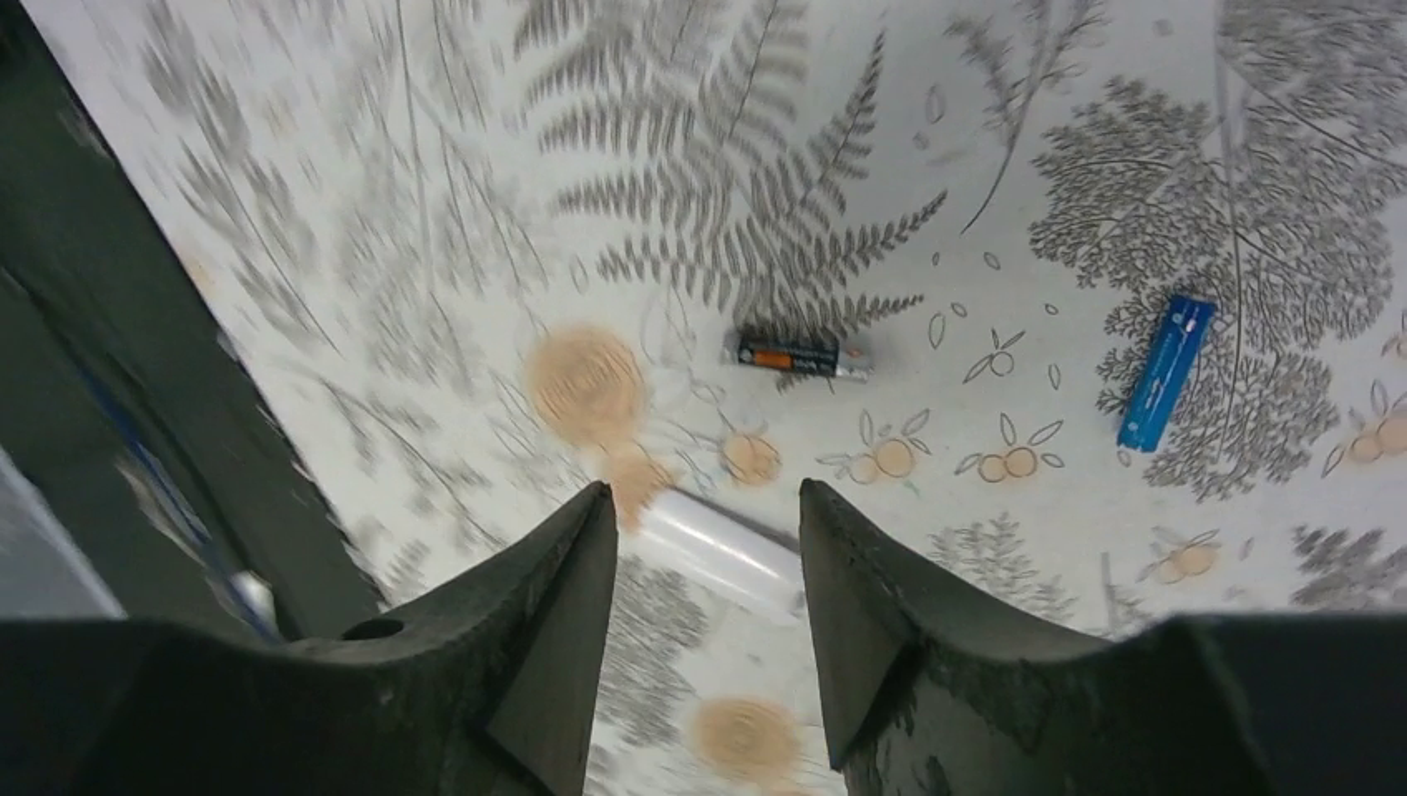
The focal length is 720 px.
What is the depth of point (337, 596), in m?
0.277
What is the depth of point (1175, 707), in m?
0.033
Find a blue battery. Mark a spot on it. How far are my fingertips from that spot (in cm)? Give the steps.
Where the fingertips would meet: at (706, 494), depth ≈ 14.9 cm
Blue battery: at (1175, 347), depth ≈ 18.6 cm
Forward = object depth − fingertip depth = 18.6 − 14.9 = 3.7 cm
Right of the fingertips ≈ 12.2 cm
Down from the fingertips ≈ -3.4 cm
Distance = √(forward² + right² + down²) = √(3.7² + 12.2² + (-3.4)²) = 13.2 cm
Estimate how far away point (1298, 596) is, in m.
0.213
